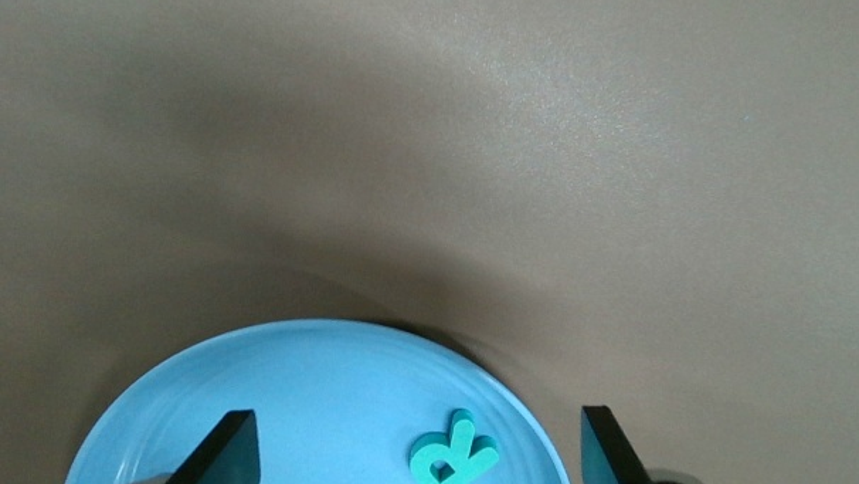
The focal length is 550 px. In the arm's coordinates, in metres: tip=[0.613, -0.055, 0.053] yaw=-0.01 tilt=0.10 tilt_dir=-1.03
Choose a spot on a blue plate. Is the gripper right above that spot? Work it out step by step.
Blue plate: at (342, 393)
Spot straight below the gripper: (420, 349)
Offset right in the image ~ -0.033 m
Offset up in the image ~ -0.022 m
Image right, in the arm's axes = (cos(yaw), sin(yaw)) = (cos(-0.01), sin(-0.01)) = (1.000, -0.010)
Image up, in the arm's axes = (-sin(yaw), cos(yaw)) = (0.010, 1.000)
Move = offset right * image right + offset up * image up = -0.033 * (1.000, -0.010) + (-0.022) * (0.010, 1.000) = (-0.033, -0.022) m
Target = tip + move = (0.613, -0.055) + (-0.033, -0.022) = (0.580, -0.077) m
Distance to move = sqrt((-0.033)**2 + (-0.022)**2) = 0.040 m
Lined up (within 0.02 m)? 0.040 >= 0.02, so no
